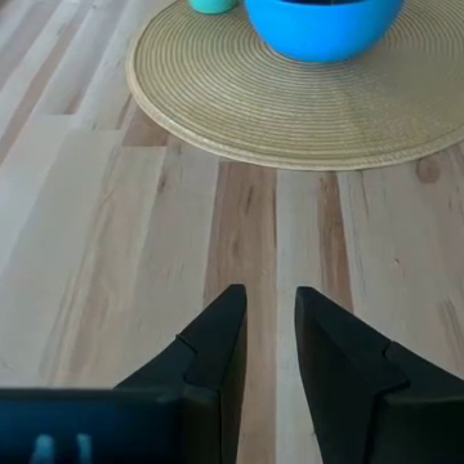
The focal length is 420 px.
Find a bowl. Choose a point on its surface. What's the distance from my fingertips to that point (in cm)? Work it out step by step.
Where the fingertips would meet: pixel (278, 310), depth ≈ 11.0 cm
Bowl: pixel (319, 32), depth ≈ 34.5 cm
Forward = object depth - fingertip depth = 34.5 - 11.0 = 23.5 cm
Right of the fingertips ≈ 5.5 cm
Down from the fingertips ≈ -18.9 cm
Distance = sqrt(forward^2 + right^2 + down^2) = sqrt(23.5^2 + 5.5^2 + (-18.9)^2) = 30.7 cm
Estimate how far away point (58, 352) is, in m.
0.24
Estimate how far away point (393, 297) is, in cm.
24.3
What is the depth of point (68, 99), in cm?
38.8
